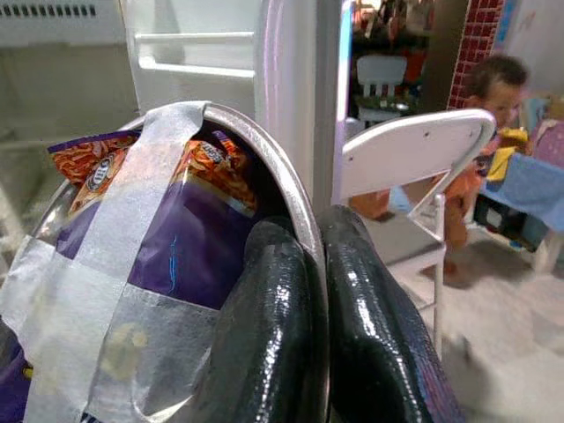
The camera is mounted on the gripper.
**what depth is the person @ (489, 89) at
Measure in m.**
1.015

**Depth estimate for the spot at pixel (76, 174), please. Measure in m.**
0.147

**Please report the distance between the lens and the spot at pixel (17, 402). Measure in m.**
0.116

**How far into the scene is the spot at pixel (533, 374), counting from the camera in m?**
0.910

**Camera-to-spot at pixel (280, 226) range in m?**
0.092

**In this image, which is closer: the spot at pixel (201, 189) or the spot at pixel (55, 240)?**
spot at pixel (201, 189)

